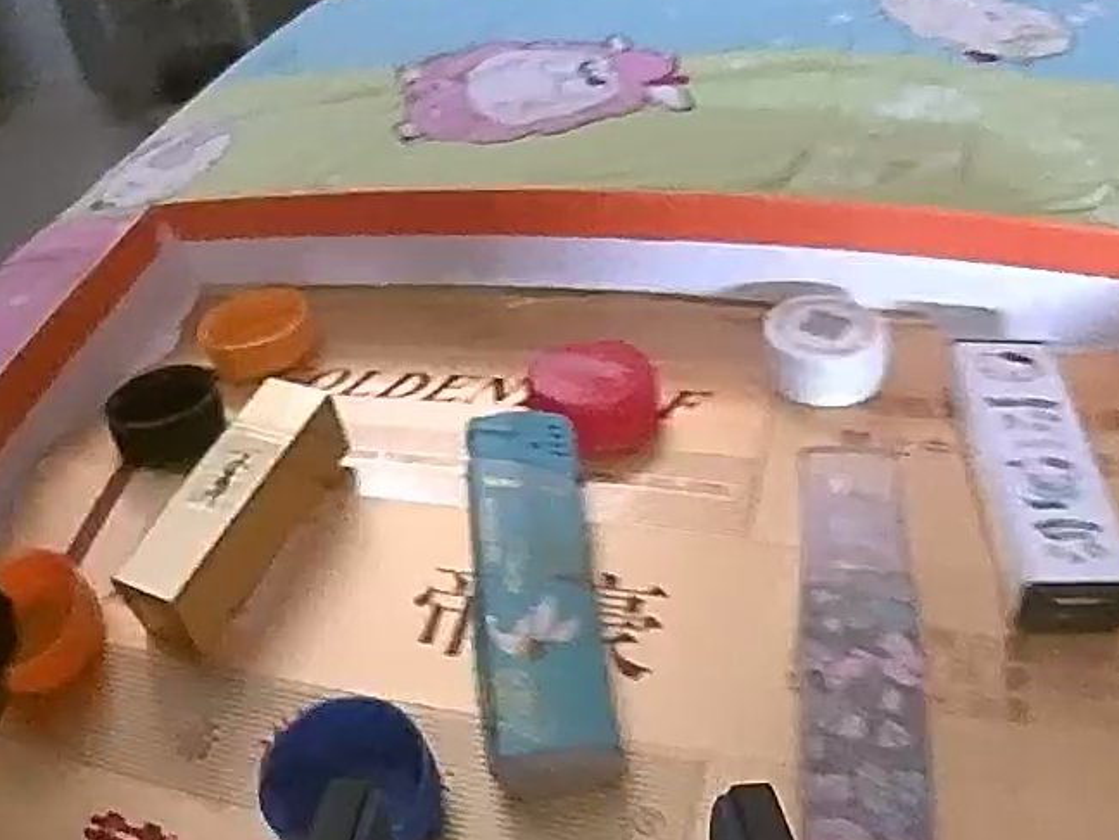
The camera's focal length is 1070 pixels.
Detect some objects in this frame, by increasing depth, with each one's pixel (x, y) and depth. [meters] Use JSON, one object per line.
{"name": "teal lipstick box", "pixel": [544, 693], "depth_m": 0.180}
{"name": "red bottle cap", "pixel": [608, 393], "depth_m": 0.234}
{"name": "white bottle cap", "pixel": [824, 350], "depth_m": 0.236}
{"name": "black bottle cap", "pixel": [163, 417], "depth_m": 0.251}
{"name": "orange bottle cap", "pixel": [249, 334], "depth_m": 0.279}

